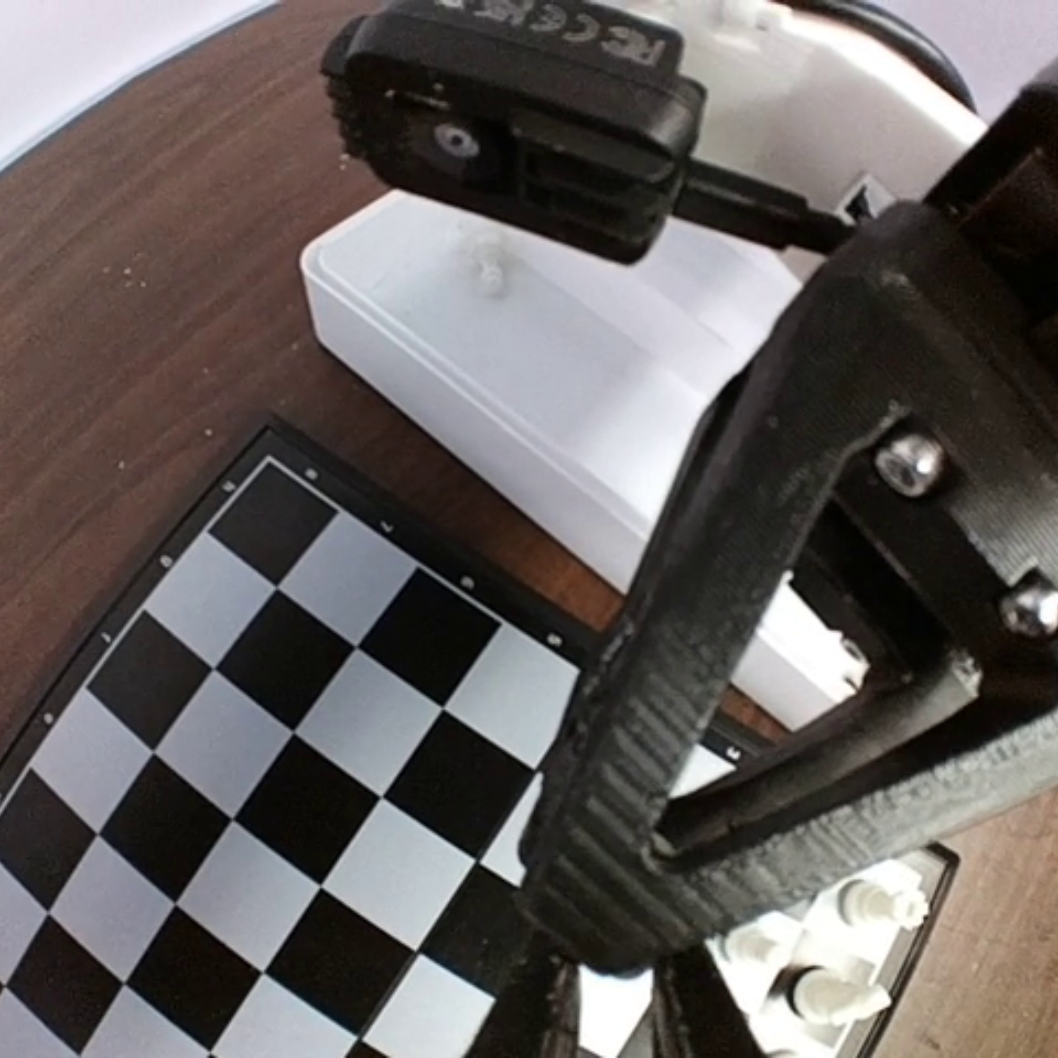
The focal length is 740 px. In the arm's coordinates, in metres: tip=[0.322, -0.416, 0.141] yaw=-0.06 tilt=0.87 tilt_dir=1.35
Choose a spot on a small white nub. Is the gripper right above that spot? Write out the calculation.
Small white nub: at (823, 1001)
Going straight down, the gripper lands at: (618, 934)
Gap right in the picture ≈ 0.083 m
Gap up in the picture ≈ -0.034 m
Picture right, in the arm's axes = (cos(yaw), sin(yaw)) = (cos(-0.06), sin(-0.06)) = (0.998, -0.060)
Picture up, in the arm's axes = (-sin(yaw), cos(yaw)) = (0.060, 0.998)
Move = gap right × picture right + gap up × picture up = 0.083 × (0.998, -0.060) + (-0.034) × (0.060, 0.998) = (0.081, -0.039) m
Target = tip + move = (0.322, -0.416) + (0.081, -0.039) = (0.403, -0.455) m
Distance to move = √(0.081² + (-0.039)²) = 0.090 m
Lined up (within 0.02 m)? 0.090 ≥ 0.02, so no
